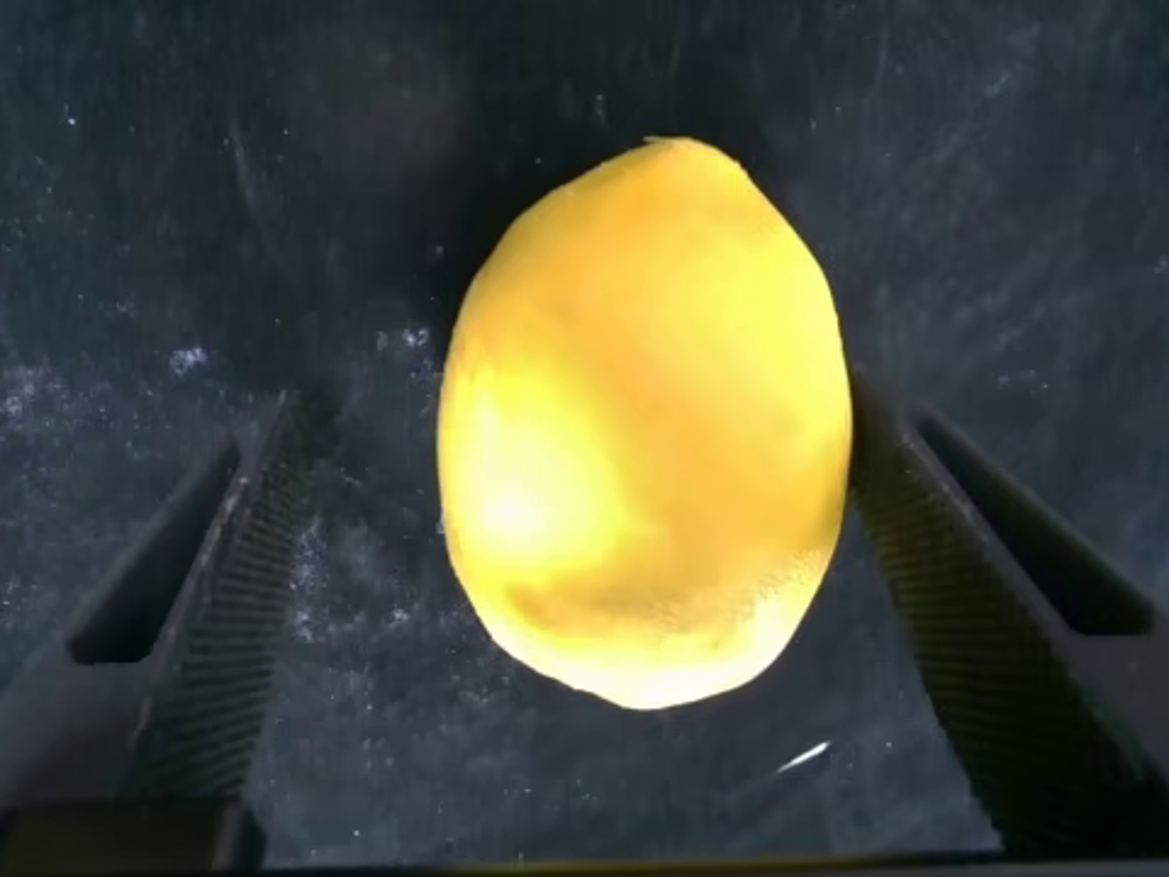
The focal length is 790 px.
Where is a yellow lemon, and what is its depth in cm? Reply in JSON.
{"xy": [646, 417], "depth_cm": 10.2}
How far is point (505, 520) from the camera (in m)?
0.110
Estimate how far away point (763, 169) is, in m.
0.151
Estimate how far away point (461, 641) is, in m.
0.169
